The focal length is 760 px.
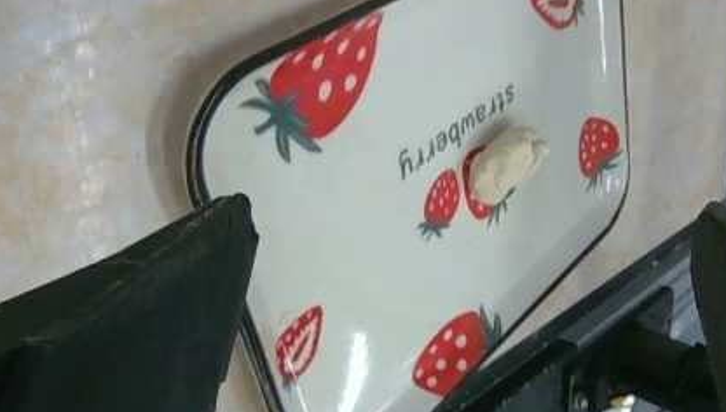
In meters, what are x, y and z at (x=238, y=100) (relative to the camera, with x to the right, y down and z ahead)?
(-0.053, -0.046, 0.334)

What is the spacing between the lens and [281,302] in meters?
0.387

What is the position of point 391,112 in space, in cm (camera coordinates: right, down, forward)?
(1.6, -5.1, 40.6)

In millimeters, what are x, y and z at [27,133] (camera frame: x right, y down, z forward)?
(-118, -27, 284)

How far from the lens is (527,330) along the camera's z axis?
0.579 meters

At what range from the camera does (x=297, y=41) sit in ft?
1.088

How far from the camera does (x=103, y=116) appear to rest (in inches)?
11.86

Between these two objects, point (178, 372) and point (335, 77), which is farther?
point (335, 77)

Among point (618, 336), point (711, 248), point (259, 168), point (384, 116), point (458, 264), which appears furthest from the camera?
point (618, 336)

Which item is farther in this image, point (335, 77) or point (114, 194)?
point (335, 77)

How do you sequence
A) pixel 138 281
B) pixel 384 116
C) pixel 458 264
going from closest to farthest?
1. pixel 138 281
2. pixel 384 116
3. pixel 458 264

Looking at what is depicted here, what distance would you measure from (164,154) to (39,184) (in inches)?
1.96

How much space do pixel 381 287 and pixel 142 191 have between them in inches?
6.42

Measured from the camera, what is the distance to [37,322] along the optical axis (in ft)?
0.303

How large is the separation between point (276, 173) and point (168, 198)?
53 mm

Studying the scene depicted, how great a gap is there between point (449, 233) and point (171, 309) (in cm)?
36.3

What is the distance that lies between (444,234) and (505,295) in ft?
0.312

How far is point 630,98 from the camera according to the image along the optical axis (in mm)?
606

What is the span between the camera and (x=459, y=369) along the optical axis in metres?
0.502

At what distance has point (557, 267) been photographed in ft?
1.850

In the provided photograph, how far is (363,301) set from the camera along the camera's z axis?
43.1cm

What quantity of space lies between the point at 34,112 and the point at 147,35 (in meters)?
0.050

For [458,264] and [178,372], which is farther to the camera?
[458,264]
